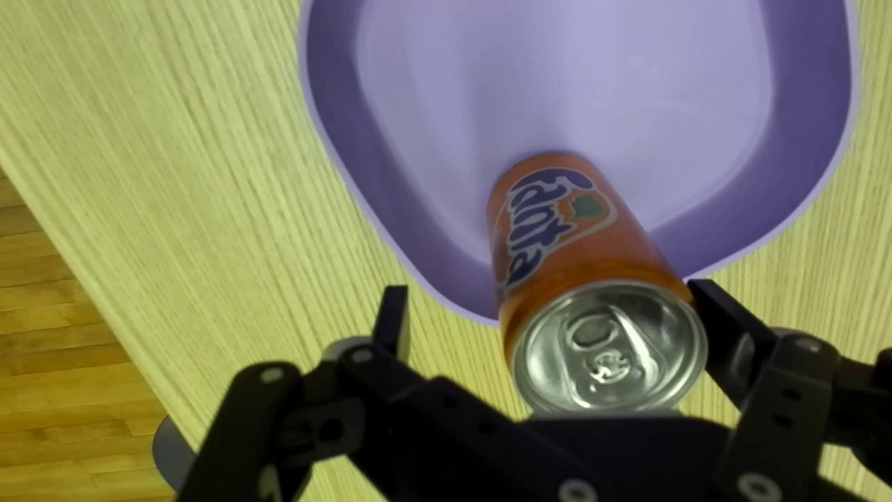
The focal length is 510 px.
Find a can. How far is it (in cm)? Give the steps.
Position in the image: (602, 328)
Opposite edges: (497, 294), (673, 272)
Size in the image = √((673 - 497)² + (294 - 272)²) = 177 px
Real size ≈ 5.2 cm
Distance = focal length × real size / size in the image = 510 × 5.2 / 177 = 15.0 cm
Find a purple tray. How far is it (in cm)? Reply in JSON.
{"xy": [695, 91], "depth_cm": 20.7}
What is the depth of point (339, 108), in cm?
20.4
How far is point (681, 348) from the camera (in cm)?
13.7
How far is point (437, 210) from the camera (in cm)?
23.4
